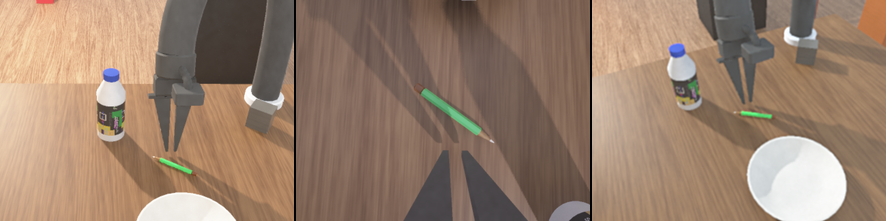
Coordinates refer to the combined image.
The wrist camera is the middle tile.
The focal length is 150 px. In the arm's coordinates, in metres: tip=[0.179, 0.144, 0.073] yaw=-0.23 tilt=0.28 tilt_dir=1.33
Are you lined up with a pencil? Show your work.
Pencil: at (451, 112)
Going straight down, the gripper lands at: (454, 151)
Error right in the picture ~ -0.004 m
Error up in the picture ~ 0.037 m
Picture right, in the arm's axes = (cos(yaw), sin(yaw)) = (cos(-0.23), sin(-0.23)) = (0.974, -0.228)
Picture up, in the arm's axes = (-sin(yaw), cos(yaw)) = (0.228, 0.974)
Move = error right * picture right + error up * picture up = -0.004 * (0.974, -0.228) + 0.037 * (0.228, 0.974) = (0.005, 0.037) m
New position = tip + move = (0.179, 0.144) + (0.005, 0.037) = (0.184, 0.181) m
Length of the move = sqrt(0.005**2 + 0.037**2) = 0.037 m
Lined up (within 0.02 m)? 0.037 >= 0.02, so no
